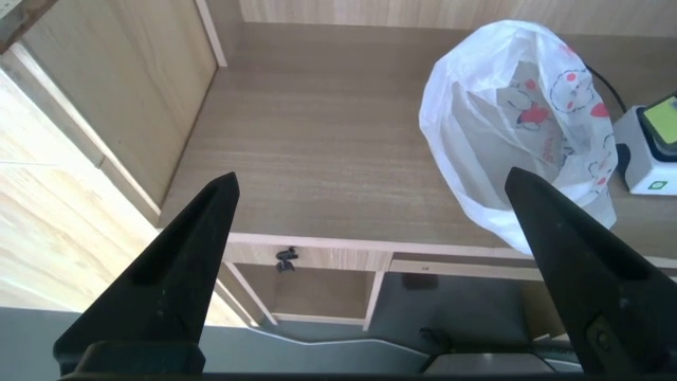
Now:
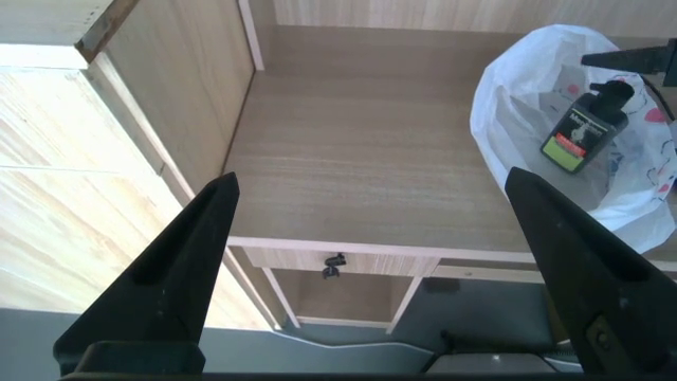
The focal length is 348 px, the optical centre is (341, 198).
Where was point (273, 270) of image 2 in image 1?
[236, 265]
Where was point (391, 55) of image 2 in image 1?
[355, 52]
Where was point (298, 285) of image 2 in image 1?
[274, 281]
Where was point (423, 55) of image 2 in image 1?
[387, 52]
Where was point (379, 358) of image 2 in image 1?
[355, 354]
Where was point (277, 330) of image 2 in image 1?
[254, 327]
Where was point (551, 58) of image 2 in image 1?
[506, 54]
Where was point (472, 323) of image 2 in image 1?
[449, 320]
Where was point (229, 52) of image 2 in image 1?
[183, 48]
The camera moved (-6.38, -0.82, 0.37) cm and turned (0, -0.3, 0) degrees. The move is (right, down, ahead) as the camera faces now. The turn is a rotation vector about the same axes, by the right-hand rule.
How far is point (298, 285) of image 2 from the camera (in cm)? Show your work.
Match in image 1: (274, 281)
Lens distortion: small
Corrected for the turn = (274, 281) rotated by (0, 0.3, 0) degrees = (276, 281)
Disparity in x = 276 - 298 = -22 px
Pixels from centre = 276 - 341 = -65 px
Depth = (focal length × move right - pixels from centre × move ahead) / disparity = (348 × (-6.38) - (-65) × 0.37) / (-22) = (-2220.24 - (-24.05)) / (-22) = -2196.19 / (-22) = 99.8 cm
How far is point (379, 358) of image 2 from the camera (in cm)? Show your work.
Match in image 1: (355, 354)
Lens distortion: small
Corrected for the turn = (355, 354) rotated by (0, 0.3, 0) degrees = (357, 354)
Disparity in x = 357 - 379 = -22 px
Pixels from centre = 357 - 341 = 16 px
Depth = (focal length × move right - pixels from centre × move ahead) / disparity = (348 × (-6.38) - 16 × 0.37) / (-22) = (-2220.24 - 5.92) / (-22) = -2226.16 / (-22) = 101.2 cm
